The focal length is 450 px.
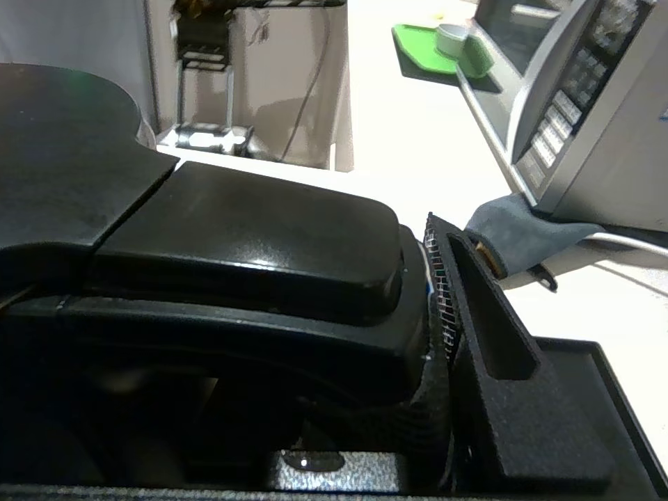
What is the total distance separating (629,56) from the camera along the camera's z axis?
44.0 centimetres

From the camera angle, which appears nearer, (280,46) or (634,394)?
(634,394)

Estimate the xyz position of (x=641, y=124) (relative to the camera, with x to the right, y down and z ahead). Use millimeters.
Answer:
(337, -139, 486)

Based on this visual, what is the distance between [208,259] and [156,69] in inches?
68.34

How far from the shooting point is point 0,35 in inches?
56.45

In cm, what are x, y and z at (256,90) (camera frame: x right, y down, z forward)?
(-27.3, -56.3, 158.9)

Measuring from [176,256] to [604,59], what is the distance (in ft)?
1.806

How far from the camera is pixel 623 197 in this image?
55.6cm

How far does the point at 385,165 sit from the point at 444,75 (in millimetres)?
391

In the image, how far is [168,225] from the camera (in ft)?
0.223

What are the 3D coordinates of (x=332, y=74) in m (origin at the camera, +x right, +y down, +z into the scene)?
(-0.003, -0.570, 1.454)

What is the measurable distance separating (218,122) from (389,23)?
2.183 feet

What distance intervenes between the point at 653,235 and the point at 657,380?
0.236 metres

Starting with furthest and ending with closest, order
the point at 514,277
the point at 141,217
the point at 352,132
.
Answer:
the point at 352,132 > the point at 514,277 > the point at 141,217

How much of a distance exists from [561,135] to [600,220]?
13.5 cm

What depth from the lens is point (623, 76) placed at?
17.82 inches

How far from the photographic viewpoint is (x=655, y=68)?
0.445 meters

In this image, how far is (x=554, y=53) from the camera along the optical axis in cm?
53.3

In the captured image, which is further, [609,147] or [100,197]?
[609,147]

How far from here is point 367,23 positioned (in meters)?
1.105

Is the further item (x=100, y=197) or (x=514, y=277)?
(x=514, y=277)

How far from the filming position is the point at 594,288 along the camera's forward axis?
531mm

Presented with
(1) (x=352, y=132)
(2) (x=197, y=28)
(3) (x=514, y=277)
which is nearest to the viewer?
(3) (x=514, y=277)
